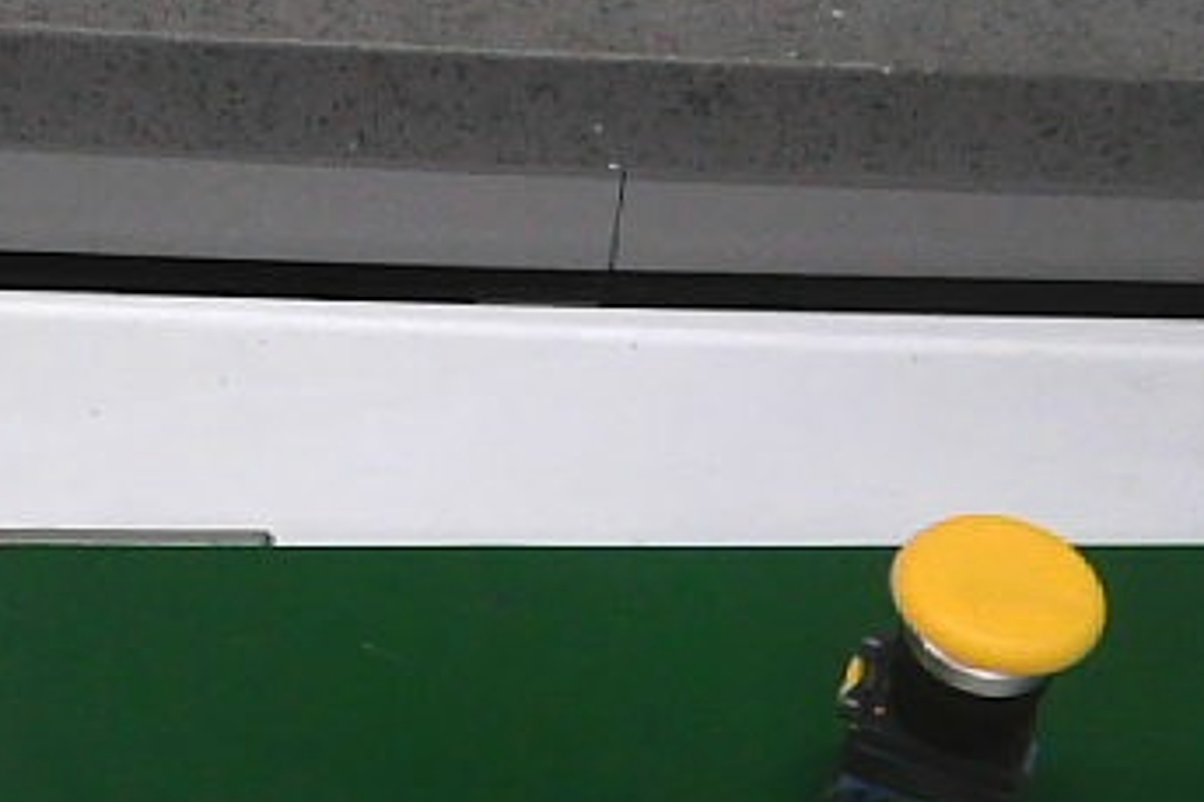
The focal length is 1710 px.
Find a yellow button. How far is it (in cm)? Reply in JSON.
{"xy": [995, 590], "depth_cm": 32.9}
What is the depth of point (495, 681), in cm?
39.4
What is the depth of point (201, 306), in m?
0.589
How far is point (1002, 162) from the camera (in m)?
0.555
